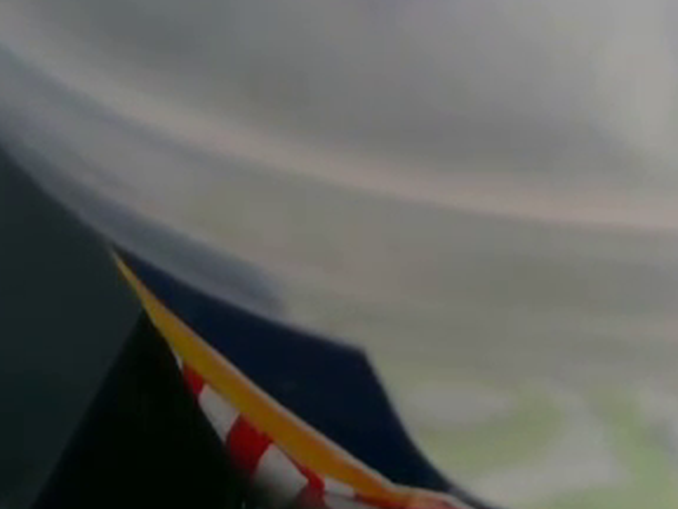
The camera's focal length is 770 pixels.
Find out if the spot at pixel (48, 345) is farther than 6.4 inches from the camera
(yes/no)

yes

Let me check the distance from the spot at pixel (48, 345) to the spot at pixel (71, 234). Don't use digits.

two inches

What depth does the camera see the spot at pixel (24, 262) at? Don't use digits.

thirteen inches

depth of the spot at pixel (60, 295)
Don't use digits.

thirteen inches

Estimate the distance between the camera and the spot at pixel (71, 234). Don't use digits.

thirteen inches

